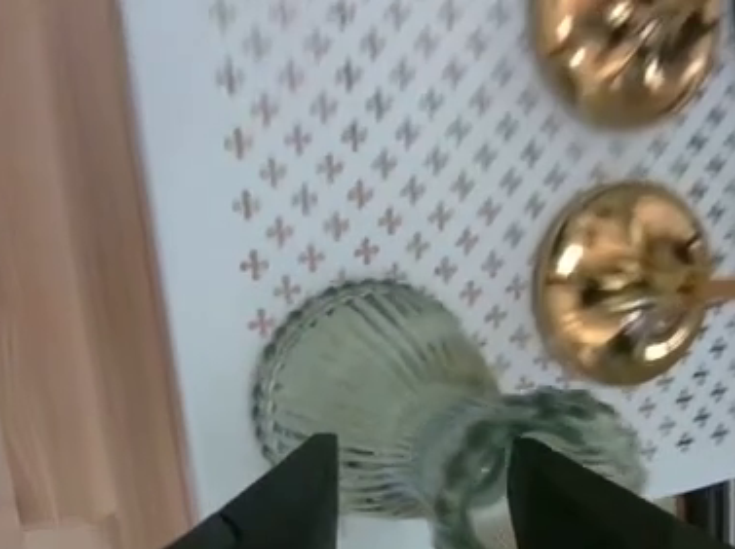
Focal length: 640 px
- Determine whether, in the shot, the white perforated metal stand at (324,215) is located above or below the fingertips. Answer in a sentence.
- In the shot, the white perforated metal stand at (324,215) is above the fingertips.
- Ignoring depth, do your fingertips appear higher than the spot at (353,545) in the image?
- Yes.
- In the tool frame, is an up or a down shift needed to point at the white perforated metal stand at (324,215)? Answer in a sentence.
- In gripper coordinates, the vertical direction toward the white perforated metal stand at (324,215) is up.
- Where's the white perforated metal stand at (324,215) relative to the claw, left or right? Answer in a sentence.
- For alignment with the white perforated metal stand at (324,215), the direction of travel is left.
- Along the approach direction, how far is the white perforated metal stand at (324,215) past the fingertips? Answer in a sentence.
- The axial distance from the jaws to the white perforated metal stand at (324,215) is 8.2 centimeters.
